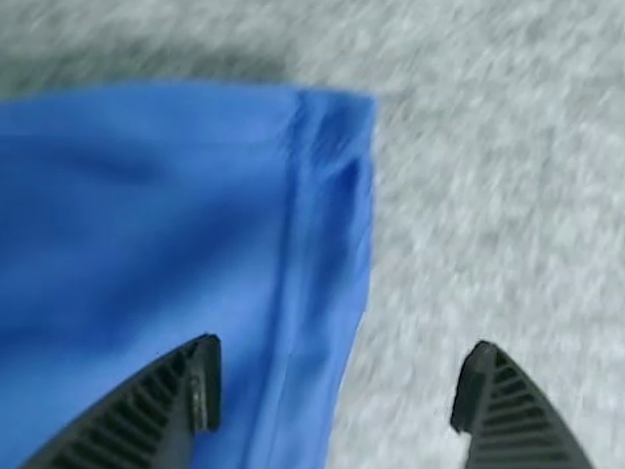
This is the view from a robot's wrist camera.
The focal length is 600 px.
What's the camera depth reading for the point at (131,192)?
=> Maybe 16.3 centimetres.
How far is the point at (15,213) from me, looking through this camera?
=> I'd say 16.0 centimetres.
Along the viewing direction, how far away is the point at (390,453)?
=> Depth: 18.4 centimetres.
